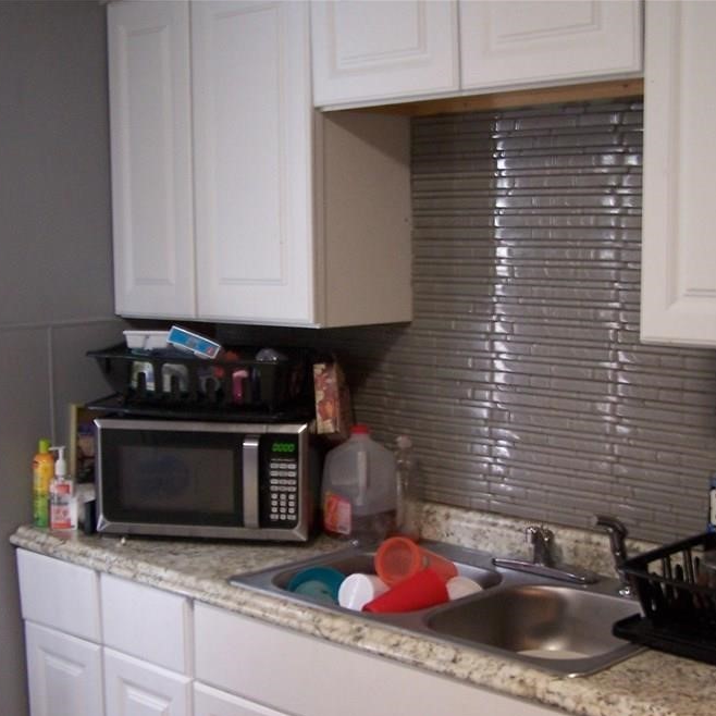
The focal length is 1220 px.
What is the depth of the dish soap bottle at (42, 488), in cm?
289.7
